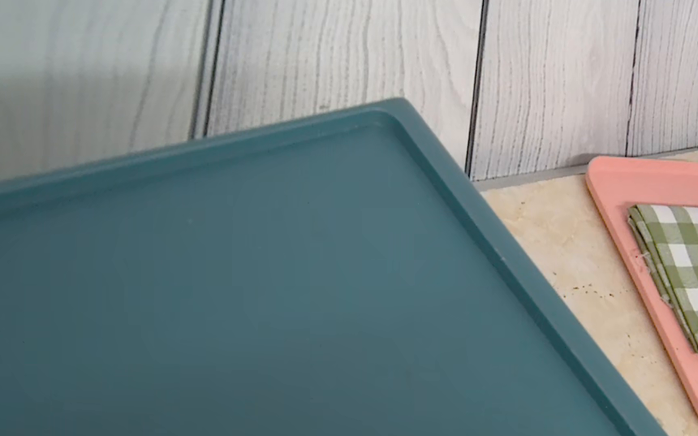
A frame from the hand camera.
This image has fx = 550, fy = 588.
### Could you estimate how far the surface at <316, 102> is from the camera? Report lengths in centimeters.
I'd estimate 39.5 cm.

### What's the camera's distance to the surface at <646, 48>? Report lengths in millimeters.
It's 488 mm away.

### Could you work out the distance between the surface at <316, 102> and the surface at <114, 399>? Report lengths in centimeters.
29.8 cm or so.

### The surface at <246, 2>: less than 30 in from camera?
yep

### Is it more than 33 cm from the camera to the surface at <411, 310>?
nope

